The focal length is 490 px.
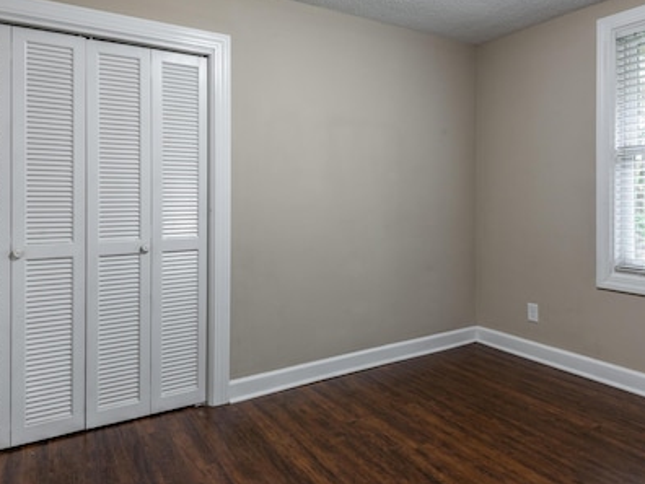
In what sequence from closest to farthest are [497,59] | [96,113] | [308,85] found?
[96,113], [308,85], [497,59]

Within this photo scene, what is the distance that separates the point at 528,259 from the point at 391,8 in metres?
2.05

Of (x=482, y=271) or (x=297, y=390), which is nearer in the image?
(x=297, y=390)

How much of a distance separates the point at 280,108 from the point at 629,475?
102 inches

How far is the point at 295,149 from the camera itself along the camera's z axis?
313 cm

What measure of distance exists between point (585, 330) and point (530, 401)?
28.9 inches

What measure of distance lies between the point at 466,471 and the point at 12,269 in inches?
90.4

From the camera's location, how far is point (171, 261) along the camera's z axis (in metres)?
2.84

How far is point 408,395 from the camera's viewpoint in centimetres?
302

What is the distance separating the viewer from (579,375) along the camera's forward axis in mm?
3221

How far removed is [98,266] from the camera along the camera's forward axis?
8.72 feet

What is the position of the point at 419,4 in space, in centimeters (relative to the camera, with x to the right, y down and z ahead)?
(63, -154, 305)

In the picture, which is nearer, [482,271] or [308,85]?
[308,85]

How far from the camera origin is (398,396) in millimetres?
3004

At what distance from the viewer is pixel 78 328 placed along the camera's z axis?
104 inches

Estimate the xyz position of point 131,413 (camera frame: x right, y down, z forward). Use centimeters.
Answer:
(-102, 91, 279)

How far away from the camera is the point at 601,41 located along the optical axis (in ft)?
9.70

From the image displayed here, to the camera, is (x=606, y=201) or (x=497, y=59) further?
(x=497, y=59)

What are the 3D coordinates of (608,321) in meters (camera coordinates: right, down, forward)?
(1.84, 0.51, 3.08)

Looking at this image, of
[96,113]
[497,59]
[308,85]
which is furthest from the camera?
[497,59]

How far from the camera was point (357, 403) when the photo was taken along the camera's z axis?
9.62 feet

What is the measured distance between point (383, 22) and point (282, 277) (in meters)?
1.93

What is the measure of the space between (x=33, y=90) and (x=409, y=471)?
250 centimetres
